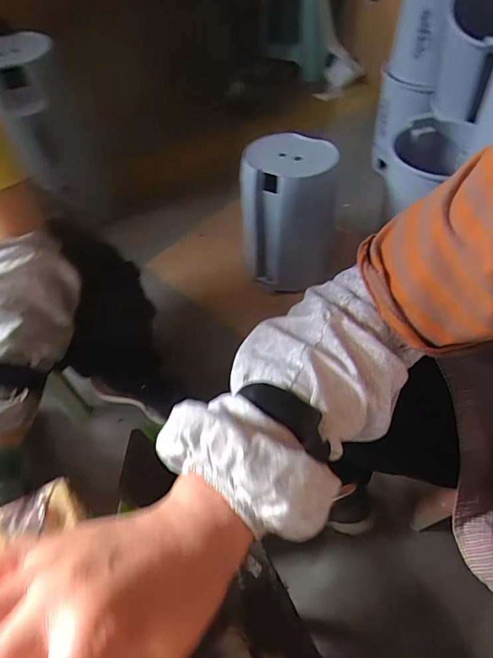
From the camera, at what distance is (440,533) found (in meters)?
0.798

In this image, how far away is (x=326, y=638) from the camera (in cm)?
71.1

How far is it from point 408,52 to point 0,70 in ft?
3.558

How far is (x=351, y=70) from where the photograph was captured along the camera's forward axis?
5.856ft

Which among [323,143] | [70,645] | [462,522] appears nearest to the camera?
[70,645]

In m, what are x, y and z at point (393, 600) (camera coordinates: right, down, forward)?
(0.261, 0.483, 0.764)

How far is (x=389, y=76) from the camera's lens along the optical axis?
3.896 ft

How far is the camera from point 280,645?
0.534 m

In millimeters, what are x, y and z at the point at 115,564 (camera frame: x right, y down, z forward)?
(-59, 106, 193)

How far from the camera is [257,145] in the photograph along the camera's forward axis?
102.0 cm

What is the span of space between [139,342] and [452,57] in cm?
102.3

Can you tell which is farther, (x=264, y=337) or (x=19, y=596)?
(x=264, y=337)

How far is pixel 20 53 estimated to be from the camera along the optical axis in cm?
124.2

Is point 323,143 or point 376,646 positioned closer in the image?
point 376,646

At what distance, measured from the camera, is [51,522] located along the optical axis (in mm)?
247

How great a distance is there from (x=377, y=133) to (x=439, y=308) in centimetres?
120.1

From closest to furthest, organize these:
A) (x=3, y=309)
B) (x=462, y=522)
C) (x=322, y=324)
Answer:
(x=322, y=324)
(x=3, y=309)
(x=462, y=522)

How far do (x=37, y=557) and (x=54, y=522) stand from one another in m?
0.051

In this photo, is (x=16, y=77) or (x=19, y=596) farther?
(x=16, y=77)

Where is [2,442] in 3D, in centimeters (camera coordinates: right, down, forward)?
(-22.8, 10.7, 40.1)

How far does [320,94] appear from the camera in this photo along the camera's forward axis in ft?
6.020

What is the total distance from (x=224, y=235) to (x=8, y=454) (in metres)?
1.033

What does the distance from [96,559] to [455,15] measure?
121.3cm
